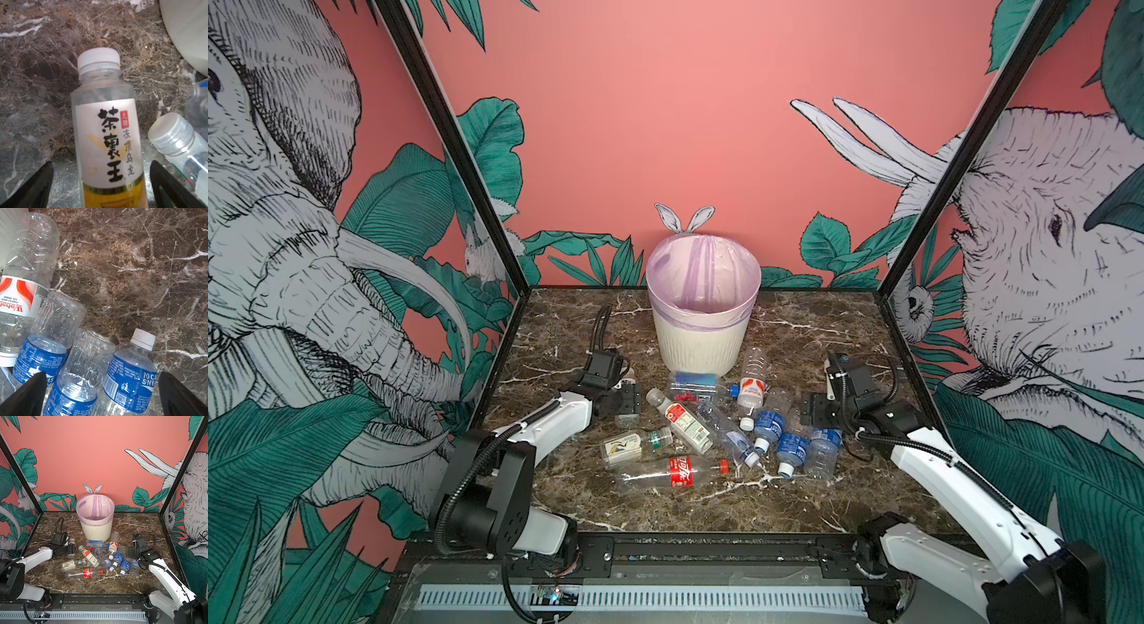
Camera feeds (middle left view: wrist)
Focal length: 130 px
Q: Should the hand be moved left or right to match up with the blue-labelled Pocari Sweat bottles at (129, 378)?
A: Easy: right.
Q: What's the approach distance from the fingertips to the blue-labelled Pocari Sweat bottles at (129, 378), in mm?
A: Looks like 38 mm.
